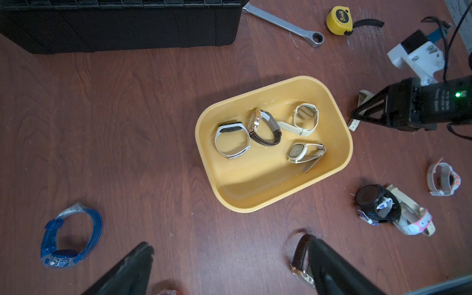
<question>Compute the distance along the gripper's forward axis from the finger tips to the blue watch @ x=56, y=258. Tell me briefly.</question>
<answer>To be level with the blue watch @ x=56, y=258, the gripper must still advance 0.074 metres.</answer>
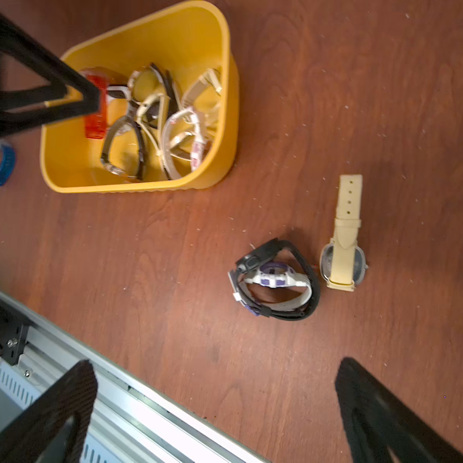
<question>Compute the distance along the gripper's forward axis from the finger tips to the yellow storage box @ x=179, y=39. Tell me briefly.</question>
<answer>To be level with the yellow storage box @ x=179, y=39, the gripper must still advance 0.269 metres.</answer>
